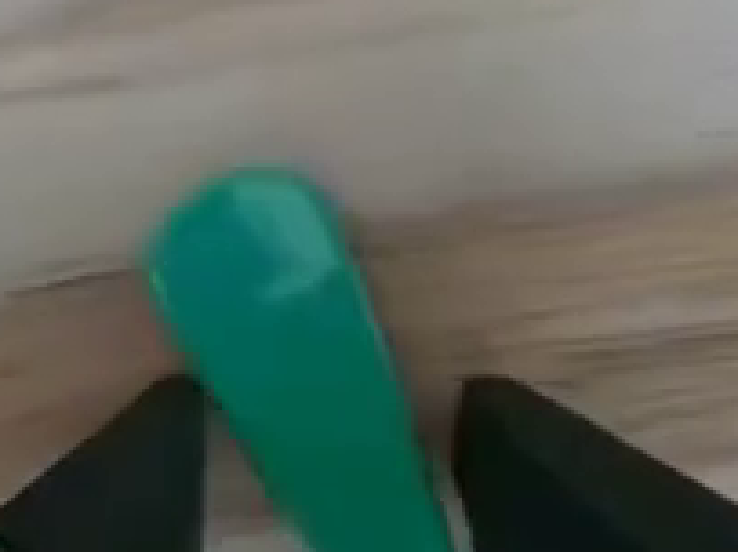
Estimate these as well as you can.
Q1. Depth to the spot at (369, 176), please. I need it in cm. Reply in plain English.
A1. From the viewpoint of this photo, the spot at (369, 176) is 10.7 centimeters away.

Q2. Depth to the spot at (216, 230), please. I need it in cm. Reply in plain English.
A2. From the viewpoint of this photo, the spot at (216, 230) is 10.0 centimeters away.

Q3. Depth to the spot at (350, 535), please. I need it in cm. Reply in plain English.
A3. From the viewpoint of this photo, the spot at (350, 535) is 10.6 centimeters away.

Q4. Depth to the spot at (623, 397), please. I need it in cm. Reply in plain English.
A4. From the viewpoint of this photo, the spot at (623, 397) is 11.4 centimeters away.

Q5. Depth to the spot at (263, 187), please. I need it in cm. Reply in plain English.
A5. From the viewpoint of this photo, the spot at (263, 187) is 10.1 centimeters away.

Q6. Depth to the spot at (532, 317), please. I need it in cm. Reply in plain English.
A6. From the viewpoint of this photo, the spot at (532, 317) is 11.1 centimeters away.

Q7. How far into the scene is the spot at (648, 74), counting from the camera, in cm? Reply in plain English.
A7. The camera is separated from the spot at (648, 74) by 10.6 centimeters.

